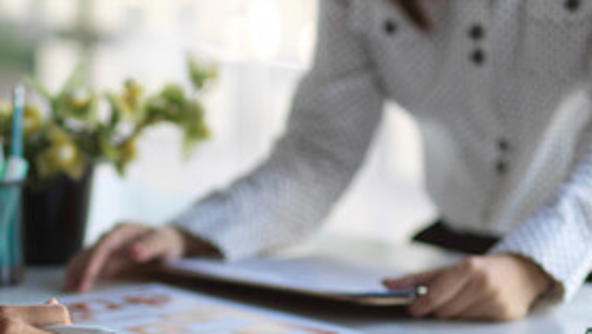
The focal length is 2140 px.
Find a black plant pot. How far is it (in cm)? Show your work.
Location: (56, 219)
Edge pixels: (35, 264), (86, 170)
Span in the image = sqrt((86 - 35)^2 + (264 - 170)^2) = 107 px
True span ≈ 10.5 cm
Distance = focal length * true span / span in the image = 2140 * 10.5 / 107 = 210.0 cm
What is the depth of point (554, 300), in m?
1.938
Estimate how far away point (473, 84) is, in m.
2.144
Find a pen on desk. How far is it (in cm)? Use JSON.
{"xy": [50, 328], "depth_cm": 158.2}
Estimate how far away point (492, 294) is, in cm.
183.9
